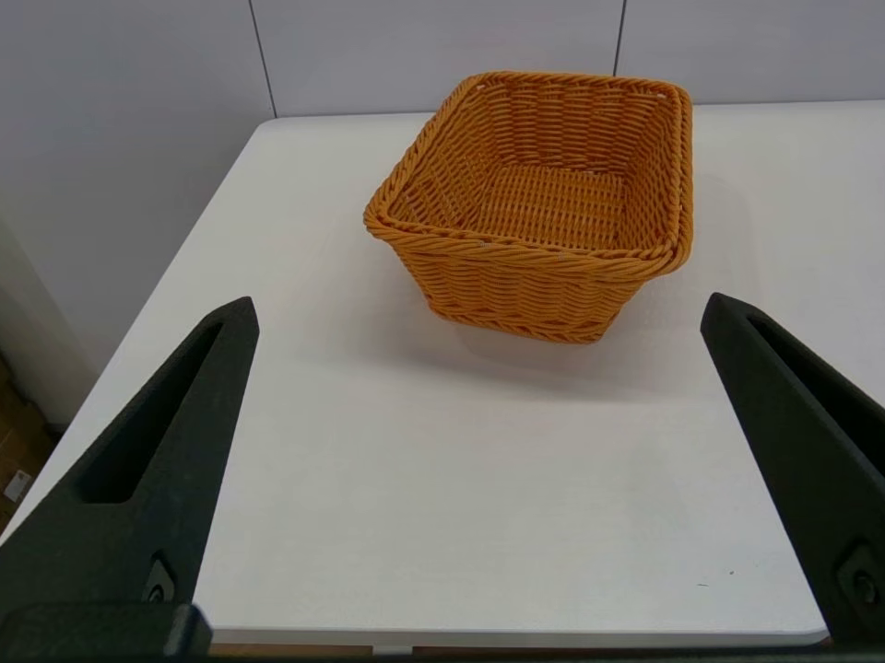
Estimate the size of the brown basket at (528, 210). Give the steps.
Real span ≈ 19.3 cm
Opposite edges: (374, 196), (690, 215)
Span in pixels = √((690 - 374)² + (215 - 196)²) = 317 px
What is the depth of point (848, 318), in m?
0.409
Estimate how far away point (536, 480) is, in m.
0.320
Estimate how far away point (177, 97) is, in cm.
69.3
